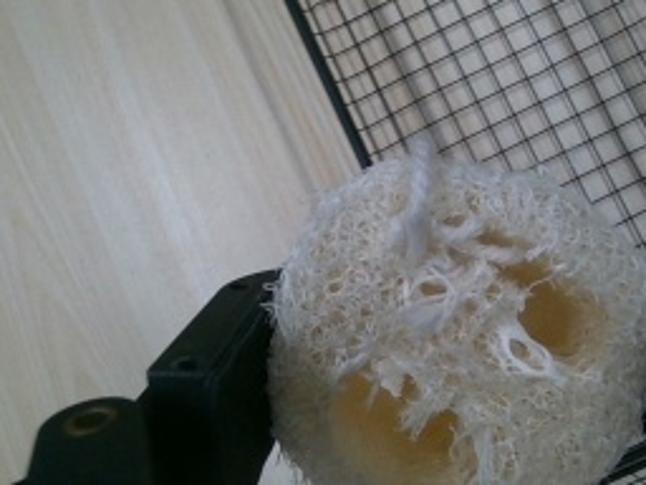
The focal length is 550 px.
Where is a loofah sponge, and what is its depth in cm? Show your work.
Pixel: (465, 309)
Edges: (277, 303), (639, 413)
Size in the image = √((639 - 277)² + (413 - 303)²) = 378 px
Real size ≈ 5.0 cm
Distance from the camera = focal length × real size / size in the image = 550 × 5.0 / 378 = 7.3 cm
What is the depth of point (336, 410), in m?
0.072
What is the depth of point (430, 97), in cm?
25.9
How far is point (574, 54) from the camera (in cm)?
25.3
